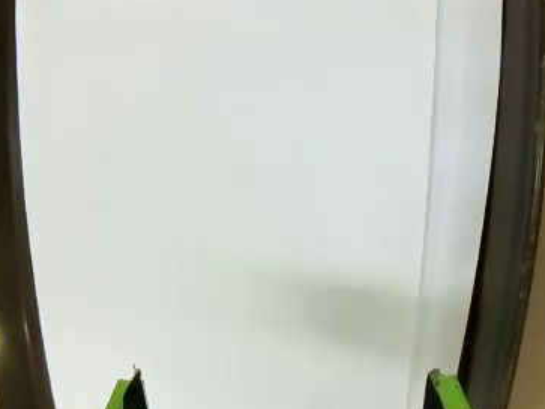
Prompt: How far away from the viewer does the spot at [9, 220] sit? (in m) Reply in plain English.
Response: The spot at [9, 220] sits about 0.290m away.

Prompt: How much further away from here is the spot at [143, 107] than the spot at [425, 80]? (in m) Reply in plain English.
Response: 0.057m behind.

Prompt: From the camera, how far is the spot at [222, 143]? (in m) Reply in plain English.
Response: Approximately 0.214m.

Prompt: Can you tell how far the spot at [198, 115] is from the camera? (in m) Reply in plain English.
Response: 0.217m from the camera.

Prompt: Tell me the distance between the camera and the spot at [257, 24]. (in m) Reply in plain English.
Response: Somewhere near 0.199m.

